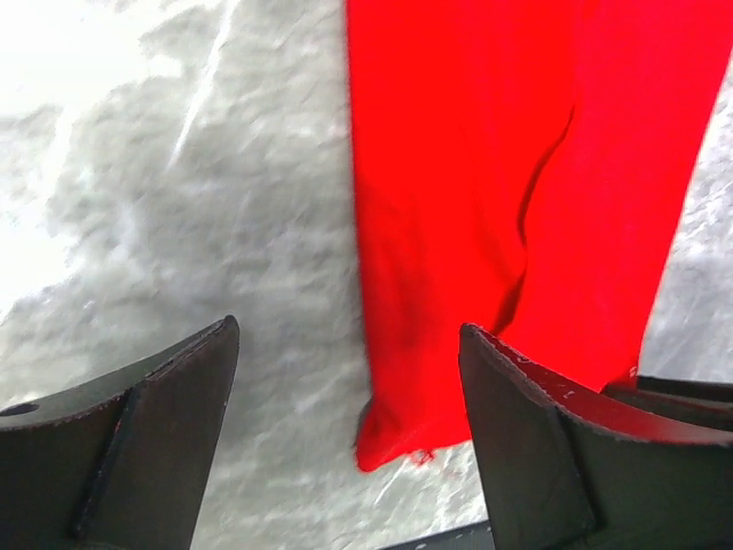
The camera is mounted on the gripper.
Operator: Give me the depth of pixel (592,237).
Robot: ~0.239 meters
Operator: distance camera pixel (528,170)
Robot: ~0.206 meters
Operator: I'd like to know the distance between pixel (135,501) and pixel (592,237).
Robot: ~0.235 meters
